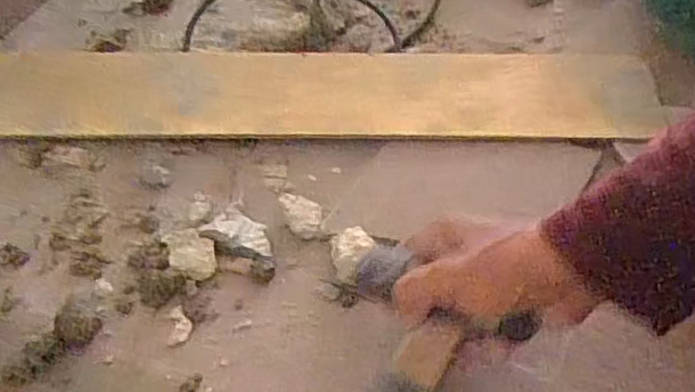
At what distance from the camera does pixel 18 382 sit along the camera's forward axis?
434mm

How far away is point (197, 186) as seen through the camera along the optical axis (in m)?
0.52

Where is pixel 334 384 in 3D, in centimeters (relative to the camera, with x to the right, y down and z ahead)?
(-0.8, 11.8, 43.6)

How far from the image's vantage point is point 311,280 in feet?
1.56

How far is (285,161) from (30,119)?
7.99 inches

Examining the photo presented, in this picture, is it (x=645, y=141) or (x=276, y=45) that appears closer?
(x=645, y=141)

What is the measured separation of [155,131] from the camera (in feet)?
1.75

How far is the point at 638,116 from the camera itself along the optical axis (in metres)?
0.55

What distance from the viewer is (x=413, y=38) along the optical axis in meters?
0.61

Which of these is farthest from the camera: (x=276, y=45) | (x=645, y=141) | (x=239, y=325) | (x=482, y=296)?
(x=276, y=45)

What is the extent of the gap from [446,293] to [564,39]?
0.34 meters

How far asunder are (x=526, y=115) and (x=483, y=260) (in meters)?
0.21

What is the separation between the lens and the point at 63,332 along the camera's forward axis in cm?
45.1

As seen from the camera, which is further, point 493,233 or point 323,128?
point 323,128

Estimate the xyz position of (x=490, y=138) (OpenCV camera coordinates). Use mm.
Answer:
(110, -44, 536)

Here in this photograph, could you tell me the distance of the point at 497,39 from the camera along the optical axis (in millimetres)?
625

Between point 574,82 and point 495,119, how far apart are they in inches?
3.31

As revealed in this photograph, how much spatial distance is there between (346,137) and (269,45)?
0.395ft

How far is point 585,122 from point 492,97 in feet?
0.24

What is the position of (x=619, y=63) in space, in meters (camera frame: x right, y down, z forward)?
(0.229, -0.112, 0.585)

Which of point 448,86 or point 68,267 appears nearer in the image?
point 68,267

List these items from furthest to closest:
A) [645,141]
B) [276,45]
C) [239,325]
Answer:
[276,45] → [645,141] → [239,325]

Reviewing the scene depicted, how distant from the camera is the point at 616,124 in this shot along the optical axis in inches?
21.52
